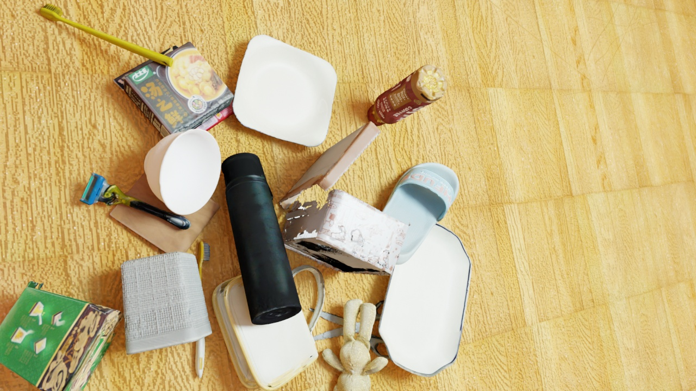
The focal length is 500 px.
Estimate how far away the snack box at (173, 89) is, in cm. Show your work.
Edges: (150, 60), (205, 129)
Real span across the view ≈ 12.8 cm
Span in pixels = √((205 − 150)² + (129 − 60)²) = 88 px
Depth = focal length × real span / span in pixels = 500 × 12.8 / 88 = 72.7 cm
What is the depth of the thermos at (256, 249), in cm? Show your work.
Edges: (236, 154), (278, 322)
Real span across the view ≈ 24.7 cm
Span in pixels = √((278 − 236)² + (322 − 154)²) = 173 px
Depth = focal length × real span / span in pixels = 500 × 24.7 / 173 = 71.4 cm
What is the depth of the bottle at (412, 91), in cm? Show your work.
Edges: (367, 117), (444, 75)
Real span across the view ≈ 14.6 cm
Span in pixels = √((444 − 367)² + (117 − 75)²) = 88 px
Depth = focal length × real span / span in pixels = 500 × 14.6 / 88 = 83.0 cm
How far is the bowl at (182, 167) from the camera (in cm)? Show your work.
Edges: (183, 131), (183, 216)
Real span across the view ≈ 11.5 cm
Span in pixels = 216 − 131 = 85 px
Depth = focal length × real span / span in pixels = 500 × 11.5 / 85 = 67.6 cm
